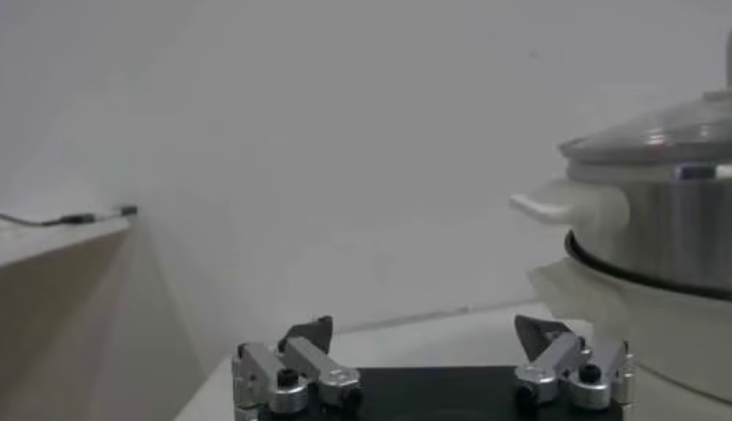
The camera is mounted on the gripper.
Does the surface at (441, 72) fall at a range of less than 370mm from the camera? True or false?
false
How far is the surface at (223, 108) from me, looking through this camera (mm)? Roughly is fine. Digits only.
606
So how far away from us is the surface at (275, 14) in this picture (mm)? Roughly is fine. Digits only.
580
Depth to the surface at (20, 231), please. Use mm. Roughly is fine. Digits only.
552
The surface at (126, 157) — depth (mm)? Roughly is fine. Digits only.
624
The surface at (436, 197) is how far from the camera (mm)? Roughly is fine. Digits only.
600
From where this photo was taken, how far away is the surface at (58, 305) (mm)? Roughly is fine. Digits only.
649
